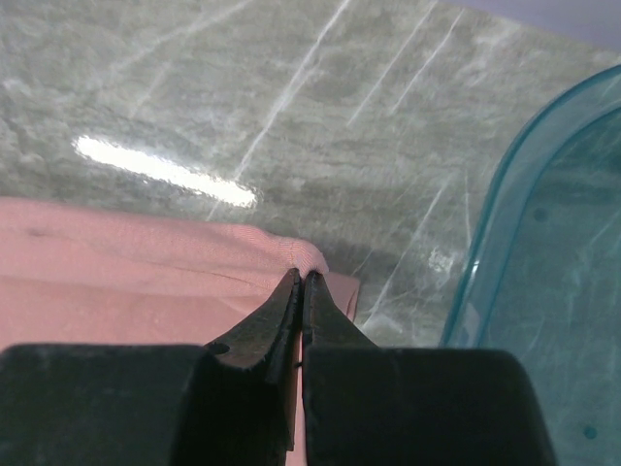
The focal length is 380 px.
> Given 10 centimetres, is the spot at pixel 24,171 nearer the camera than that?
no
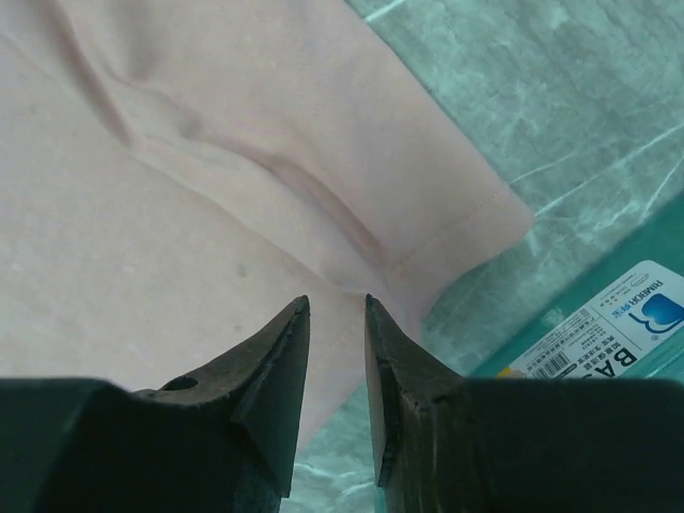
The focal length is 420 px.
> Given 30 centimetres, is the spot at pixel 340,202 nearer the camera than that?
yes
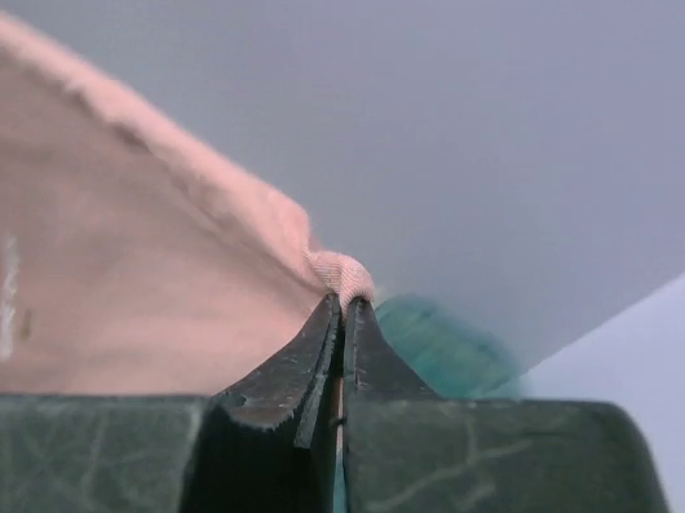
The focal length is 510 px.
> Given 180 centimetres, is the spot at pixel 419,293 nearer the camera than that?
yes
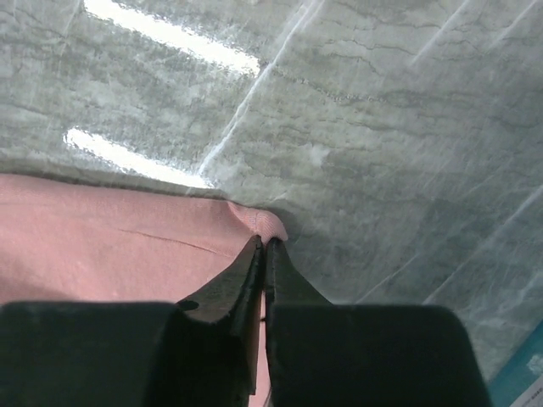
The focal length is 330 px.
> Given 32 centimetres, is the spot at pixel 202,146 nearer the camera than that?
yes
